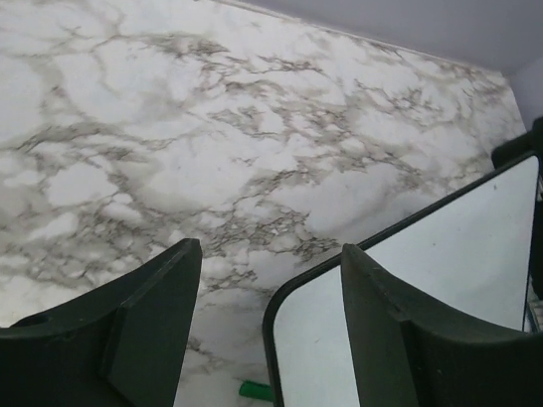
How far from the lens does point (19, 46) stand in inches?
14.56

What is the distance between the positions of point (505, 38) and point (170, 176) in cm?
68.1

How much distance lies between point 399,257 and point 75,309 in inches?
9.95

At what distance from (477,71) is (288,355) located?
765mm

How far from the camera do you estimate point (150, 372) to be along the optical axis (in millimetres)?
99

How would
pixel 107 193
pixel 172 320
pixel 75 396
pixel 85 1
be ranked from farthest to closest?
pixel 85 1
pixel 107 193
pixel 172 320
pixel 75 396

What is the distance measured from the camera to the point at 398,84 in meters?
0.631

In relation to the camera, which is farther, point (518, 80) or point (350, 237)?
point (518, 80)

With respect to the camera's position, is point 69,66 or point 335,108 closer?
point 69,66

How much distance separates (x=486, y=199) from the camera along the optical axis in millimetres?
372

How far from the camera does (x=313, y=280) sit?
0.239 meters

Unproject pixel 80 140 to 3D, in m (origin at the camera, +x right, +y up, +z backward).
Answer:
(-0.180, 0.059, -0.370)

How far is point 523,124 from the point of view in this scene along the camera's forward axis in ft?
2.638

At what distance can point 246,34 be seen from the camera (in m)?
0.507

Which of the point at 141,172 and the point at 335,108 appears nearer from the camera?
the point at 141,172

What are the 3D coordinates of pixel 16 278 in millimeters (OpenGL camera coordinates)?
(-205, -60, -315)

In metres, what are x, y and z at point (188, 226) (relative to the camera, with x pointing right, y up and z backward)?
(-0.083, -0.024, -0.395)

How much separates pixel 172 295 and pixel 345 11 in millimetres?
577

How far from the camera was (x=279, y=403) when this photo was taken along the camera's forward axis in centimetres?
23.9

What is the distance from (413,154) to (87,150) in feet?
1.493

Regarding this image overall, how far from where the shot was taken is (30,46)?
1.229 feet

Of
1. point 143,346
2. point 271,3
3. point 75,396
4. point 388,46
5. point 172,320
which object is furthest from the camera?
point 388,46

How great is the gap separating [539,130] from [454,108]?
0.140 meters
